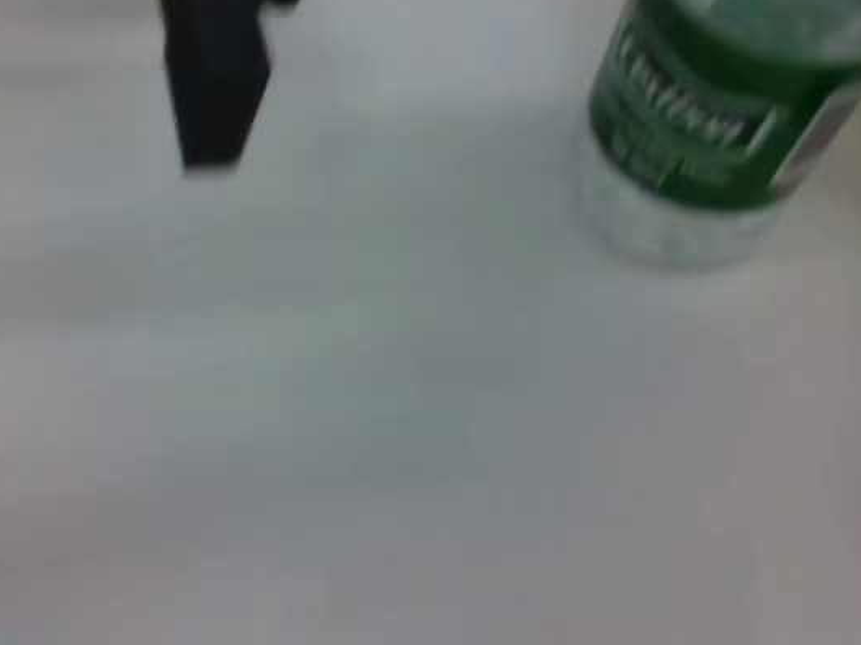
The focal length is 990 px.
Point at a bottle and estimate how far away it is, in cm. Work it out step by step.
Pixel: (726, 75)
Edge pixels: (614, 29), (847, 117)
Span in pixels = √((847 − 614)² + (117 − 29)²) = 249 px
True span ≈ 5.6 cm
Depth = focal length × true span ÷ span in pixels = 990 × 5.6 ÷ 249 = 22.3 cm
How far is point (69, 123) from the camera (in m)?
0.280
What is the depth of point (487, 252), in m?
0.268
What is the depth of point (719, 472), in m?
0.241
